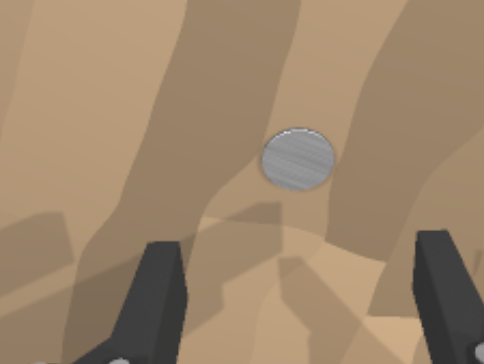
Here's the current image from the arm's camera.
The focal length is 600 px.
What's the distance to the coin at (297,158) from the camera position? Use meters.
0.186 m
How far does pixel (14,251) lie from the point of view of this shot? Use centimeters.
21.3 cm
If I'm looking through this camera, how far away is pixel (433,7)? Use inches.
6.2 in
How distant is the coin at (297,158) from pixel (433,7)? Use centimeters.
6.1 cm
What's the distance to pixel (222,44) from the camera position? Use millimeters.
166 mm
